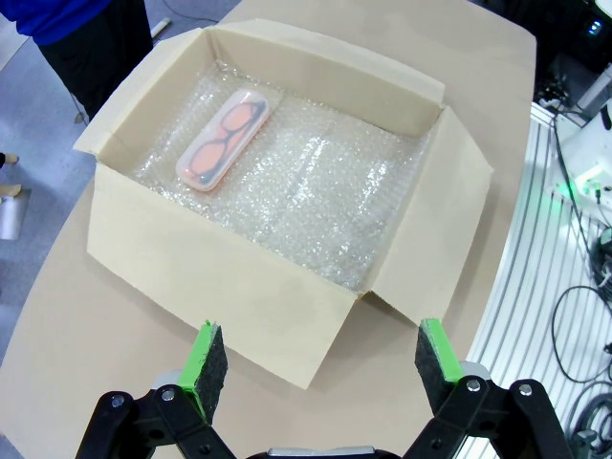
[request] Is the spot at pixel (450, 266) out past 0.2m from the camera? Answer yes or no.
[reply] yes
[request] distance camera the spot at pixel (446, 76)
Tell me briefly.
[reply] Roughly 0.522m from the viewpoint.
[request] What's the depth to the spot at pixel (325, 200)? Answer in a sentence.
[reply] It's about 0.439m away.
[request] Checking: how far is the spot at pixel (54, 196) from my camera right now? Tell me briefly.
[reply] Around 1.467m.
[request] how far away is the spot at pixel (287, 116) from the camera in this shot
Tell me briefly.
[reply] Maybe 0.482m.
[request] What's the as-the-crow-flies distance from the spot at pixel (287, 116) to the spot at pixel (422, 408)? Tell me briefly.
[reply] Close to 0.433m.
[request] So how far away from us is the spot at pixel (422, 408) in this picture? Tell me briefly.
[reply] 0.368m or so.
